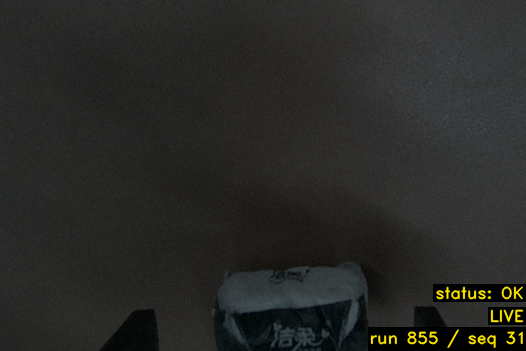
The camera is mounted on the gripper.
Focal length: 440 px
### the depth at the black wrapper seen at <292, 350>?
Approximately 13.9 cm.

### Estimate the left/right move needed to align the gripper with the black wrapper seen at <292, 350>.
My estimate is 0.3 cm to the right.

